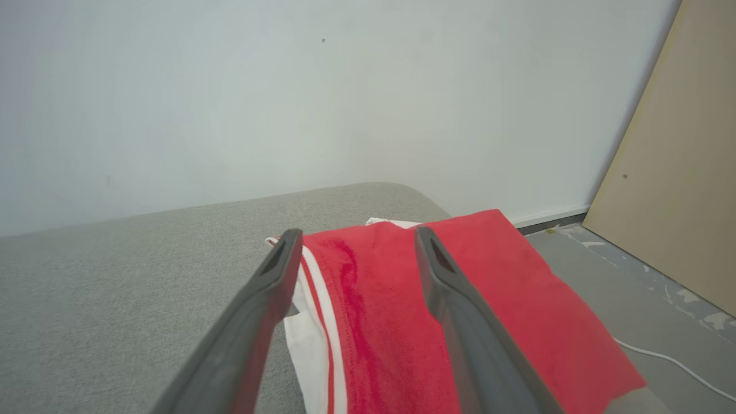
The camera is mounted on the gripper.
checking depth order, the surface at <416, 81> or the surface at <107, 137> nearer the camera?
surface at <107, 137>
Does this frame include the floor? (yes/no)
yes
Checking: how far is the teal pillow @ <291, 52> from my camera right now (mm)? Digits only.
not found
